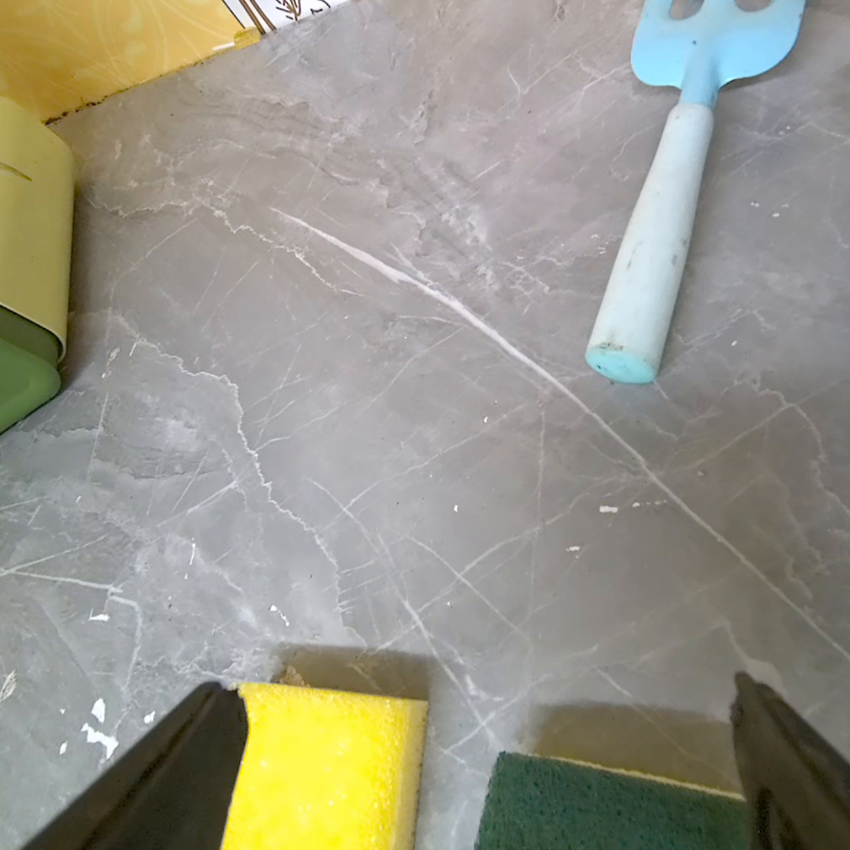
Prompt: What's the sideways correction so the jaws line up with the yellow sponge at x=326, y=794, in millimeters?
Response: 46 to the left

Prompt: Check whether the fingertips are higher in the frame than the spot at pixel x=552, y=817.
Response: yes

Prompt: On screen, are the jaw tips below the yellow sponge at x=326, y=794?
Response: no

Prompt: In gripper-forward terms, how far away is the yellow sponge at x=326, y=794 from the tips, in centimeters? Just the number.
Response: 4.5

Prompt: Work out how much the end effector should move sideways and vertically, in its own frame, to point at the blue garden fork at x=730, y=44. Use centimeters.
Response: 10.1 to the right and 10.2 up

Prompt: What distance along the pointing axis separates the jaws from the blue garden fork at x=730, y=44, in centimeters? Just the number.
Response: 19.6

